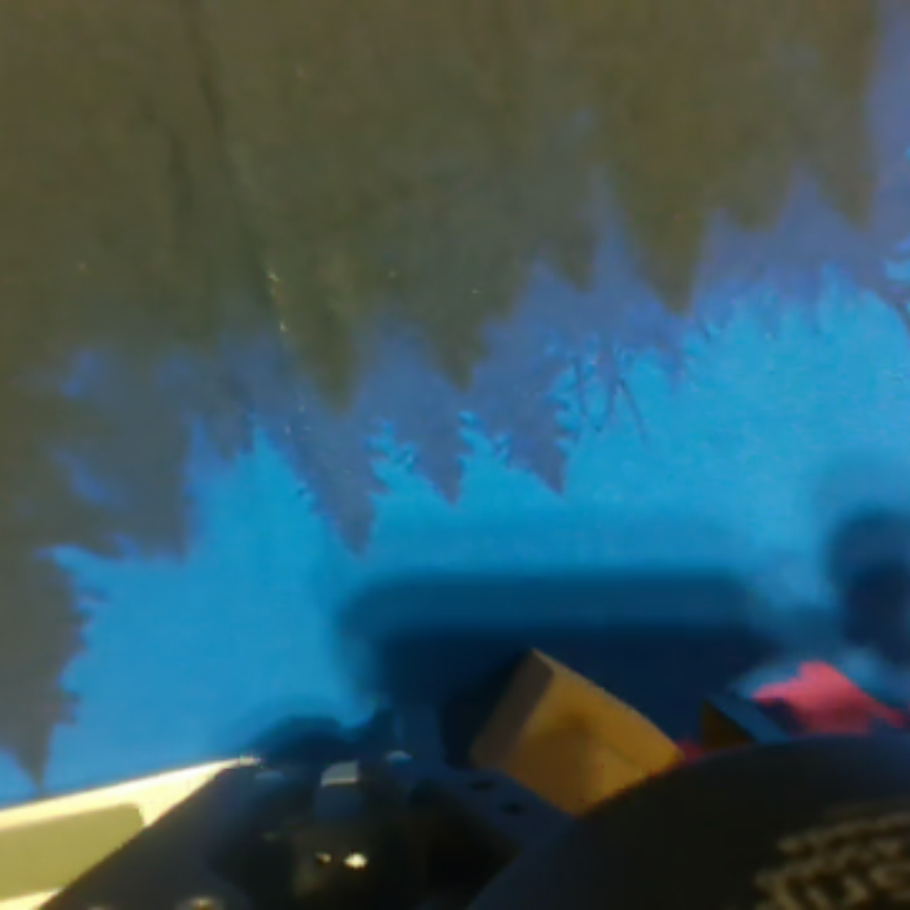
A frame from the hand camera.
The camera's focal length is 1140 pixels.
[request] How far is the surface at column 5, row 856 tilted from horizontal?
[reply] approximately 2 degrees
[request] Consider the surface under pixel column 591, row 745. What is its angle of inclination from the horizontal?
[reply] approximately 6 degrees
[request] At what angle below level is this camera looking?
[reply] approximately 83 degrees
